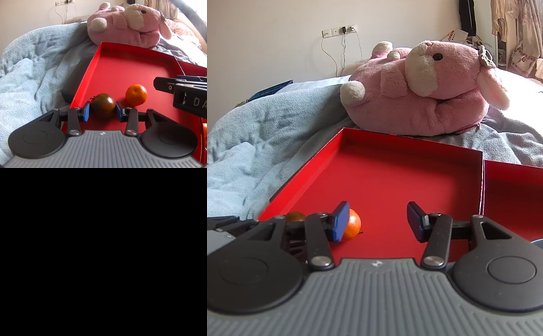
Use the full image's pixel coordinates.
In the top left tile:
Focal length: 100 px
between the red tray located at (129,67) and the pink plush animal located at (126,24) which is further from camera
The pink plush animal sits farther back.

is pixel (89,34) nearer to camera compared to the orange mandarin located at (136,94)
Nope.

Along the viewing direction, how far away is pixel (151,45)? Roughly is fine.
Maybe 0.38 m.

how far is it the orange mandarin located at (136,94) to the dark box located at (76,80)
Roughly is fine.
0.13 m or so.

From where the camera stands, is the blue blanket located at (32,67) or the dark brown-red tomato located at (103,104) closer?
the dark brown-red tomato

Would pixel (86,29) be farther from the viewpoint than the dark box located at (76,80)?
Yep.

